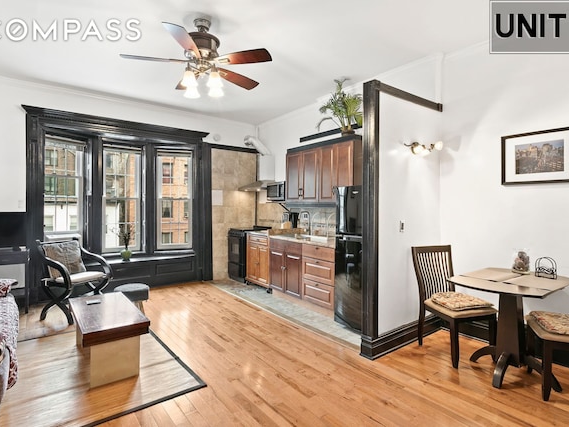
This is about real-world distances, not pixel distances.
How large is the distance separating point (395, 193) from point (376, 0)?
5.50ft

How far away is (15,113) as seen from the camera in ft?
14.2

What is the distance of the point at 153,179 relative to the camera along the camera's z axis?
18.9 ft

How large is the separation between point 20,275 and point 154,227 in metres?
1.98

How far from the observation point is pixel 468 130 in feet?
11.5

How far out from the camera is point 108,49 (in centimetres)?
347

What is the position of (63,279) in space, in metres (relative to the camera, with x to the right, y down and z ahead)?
(-2.65, 0.79, 3.88)

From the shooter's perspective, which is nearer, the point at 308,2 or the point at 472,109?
the point at 308,2

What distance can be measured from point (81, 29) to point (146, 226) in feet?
10.9

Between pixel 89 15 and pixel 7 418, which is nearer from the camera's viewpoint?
pixel 7 418

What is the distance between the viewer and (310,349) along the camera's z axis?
123 inches

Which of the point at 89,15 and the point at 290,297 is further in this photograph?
the point at 290,297

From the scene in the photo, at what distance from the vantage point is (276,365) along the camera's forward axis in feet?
9.18

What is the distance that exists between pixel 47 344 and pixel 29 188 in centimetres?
234

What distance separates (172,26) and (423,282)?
310 cm

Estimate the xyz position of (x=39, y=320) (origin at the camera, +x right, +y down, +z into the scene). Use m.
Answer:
(-2.89, 1.26, 3.82)

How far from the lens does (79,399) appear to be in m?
2.29

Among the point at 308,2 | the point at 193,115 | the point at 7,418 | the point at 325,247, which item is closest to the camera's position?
the point at 7,418

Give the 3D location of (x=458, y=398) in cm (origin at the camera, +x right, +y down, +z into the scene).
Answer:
(124, 132, 234)

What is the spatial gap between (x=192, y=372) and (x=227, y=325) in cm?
107

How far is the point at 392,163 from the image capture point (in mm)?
3175

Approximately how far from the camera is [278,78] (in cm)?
430

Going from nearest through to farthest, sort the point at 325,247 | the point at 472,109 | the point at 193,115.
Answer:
the point at 472,109 → the point at 325,247 → the point at 193,115
